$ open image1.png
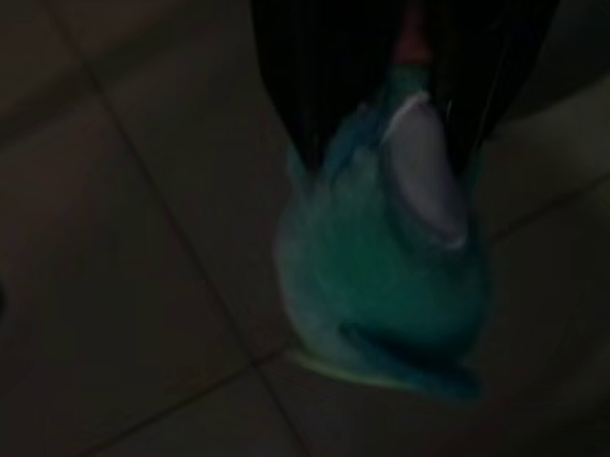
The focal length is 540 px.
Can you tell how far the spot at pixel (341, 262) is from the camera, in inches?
3.0
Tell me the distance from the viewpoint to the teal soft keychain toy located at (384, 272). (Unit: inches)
2.9
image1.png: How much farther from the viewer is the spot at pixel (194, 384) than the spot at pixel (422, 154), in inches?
25.9
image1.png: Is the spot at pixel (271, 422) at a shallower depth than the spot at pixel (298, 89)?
No.
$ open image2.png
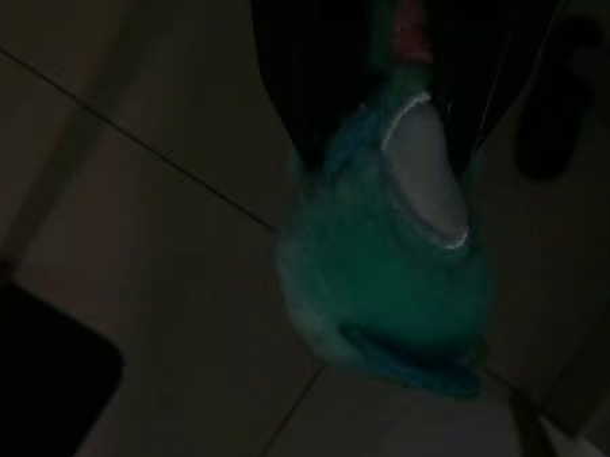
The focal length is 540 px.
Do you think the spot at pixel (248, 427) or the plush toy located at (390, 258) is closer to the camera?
plush toy located at (390, 258)
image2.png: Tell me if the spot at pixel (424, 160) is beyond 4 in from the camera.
No.
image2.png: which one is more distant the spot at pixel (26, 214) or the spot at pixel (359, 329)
spot at pixel (26, 214)
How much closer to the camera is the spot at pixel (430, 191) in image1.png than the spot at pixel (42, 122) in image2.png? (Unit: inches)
26.1
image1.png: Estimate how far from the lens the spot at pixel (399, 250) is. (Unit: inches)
2.8
